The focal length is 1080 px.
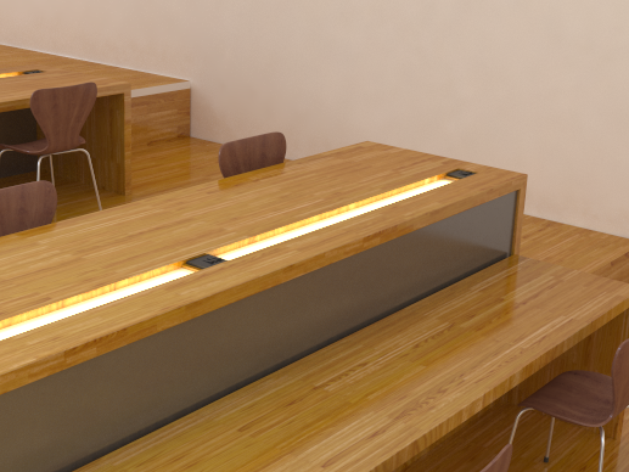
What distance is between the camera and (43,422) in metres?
2.45

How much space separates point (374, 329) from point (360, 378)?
0.38 m

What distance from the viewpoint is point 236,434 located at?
2.74 meters

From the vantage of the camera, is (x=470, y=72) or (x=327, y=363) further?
(x=470, y=72)

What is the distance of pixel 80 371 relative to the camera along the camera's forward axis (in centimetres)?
251

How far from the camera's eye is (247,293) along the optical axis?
9.59ft

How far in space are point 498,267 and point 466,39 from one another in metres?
2.09

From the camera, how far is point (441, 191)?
3861 millimetres

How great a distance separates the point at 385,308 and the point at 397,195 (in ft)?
1.67

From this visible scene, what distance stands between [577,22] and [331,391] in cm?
309

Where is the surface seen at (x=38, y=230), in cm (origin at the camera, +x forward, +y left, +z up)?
(324, 83, 2)

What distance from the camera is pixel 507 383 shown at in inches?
124

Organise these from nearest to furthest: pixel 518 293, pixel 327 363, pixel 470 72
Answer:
1. pixel 327 363
2. pixel 518 293
3. pixel 470 72

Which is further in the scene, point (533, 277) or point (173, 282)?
point (533, 277)

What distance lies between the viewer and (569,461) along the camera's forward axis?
3896 mm

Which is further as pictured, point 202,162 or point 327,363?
point 202,162

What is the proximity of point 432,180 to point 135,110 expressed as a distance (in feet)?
10.4

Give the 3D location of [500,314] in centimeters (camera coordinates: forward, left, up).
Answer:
(360, -62, -26)

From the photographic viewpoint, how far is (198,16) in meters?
6.94

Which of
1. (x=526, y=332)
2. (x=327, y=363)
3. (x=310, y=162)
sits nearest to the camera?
(x=327, y=363)

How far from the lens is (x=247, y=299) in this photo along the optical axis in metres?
2.95

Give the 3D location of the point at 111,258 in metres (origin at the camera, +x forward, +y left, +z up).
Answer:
(3.03, 0.57, -0.06)

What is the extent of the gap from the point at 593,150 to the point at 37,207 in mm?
3102
